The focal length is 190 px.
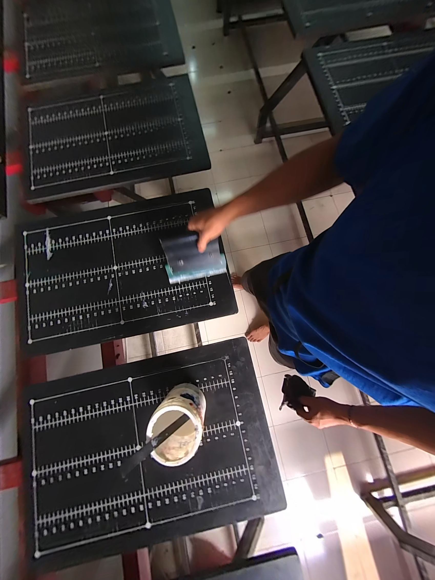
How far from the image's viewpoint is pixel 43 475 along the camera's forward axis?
0.453m

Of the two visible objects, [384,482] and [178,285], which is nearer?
[178,285]

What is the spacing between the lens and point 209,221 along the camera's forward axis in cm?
41.9

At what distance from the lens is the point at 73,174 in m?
0.619

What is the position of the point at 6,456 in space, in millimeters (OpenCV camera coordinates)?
(-552, 434, 495)

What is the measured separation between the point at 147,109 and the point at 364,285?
0.900 m

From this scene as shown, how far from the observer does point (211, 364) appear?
19.62 inches

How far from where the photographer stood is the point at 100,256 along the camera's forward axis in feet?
1.826

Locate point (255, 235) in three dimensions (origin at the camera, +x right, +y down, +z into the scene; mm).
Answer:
(294, -428, 1472)

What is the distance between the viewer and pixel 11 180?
0.657 meters

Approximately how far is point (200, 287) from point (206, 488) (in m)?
0.488

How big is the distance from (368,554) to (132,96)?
115.40 inches

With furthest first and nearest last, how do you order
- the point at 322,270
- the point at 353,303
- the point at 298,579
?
the point at 298,579
the point at 322,270
the point at 353,303

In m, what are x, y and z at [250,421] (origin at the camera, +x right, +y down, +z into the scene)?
(0.083, 0.331, 0.475)

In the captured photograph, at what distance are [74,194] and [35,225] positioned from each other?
15.0 cm

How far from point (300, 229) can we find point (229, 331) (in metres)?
0.971

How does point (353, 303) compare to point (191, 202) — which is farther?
point (191, 202)

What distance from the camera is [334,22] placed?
0.792 m

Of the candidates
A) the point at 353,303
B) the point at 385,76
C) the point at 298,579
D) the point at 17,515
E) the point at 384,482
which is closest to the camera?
the point at 353,303

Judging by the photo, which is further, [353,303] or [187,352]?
[187,352]

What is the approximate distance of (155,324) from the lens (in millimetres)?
522

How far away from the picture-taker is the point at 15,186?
0.664 m

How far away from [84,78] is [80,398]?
1131 millimetres
